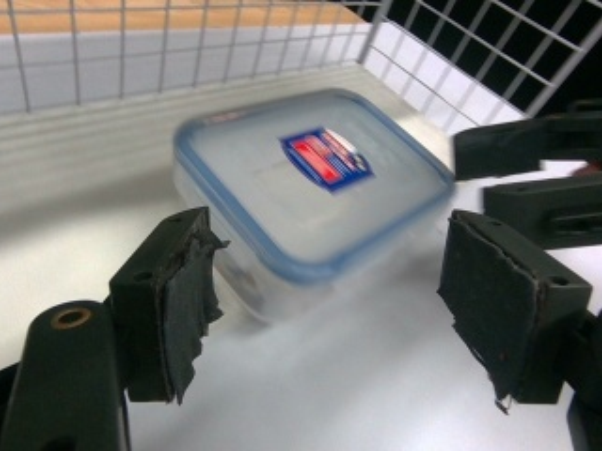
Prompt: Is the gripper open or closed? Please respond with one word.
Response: Open

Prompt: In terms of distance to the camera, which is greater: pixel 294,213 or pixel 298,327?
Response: pixel 298,327

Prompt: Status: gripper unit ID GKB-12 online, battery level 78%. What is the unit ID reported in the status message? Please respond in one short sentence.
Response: The reported unit ID is GKB-12.

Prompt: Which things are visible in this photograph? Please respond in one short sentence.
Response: A clear plastic container with a blue-rimmed lid, a wire grid, a white surface and black gripper parts are visible.

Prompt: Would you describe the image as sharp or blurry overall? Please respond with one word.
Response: Blurry

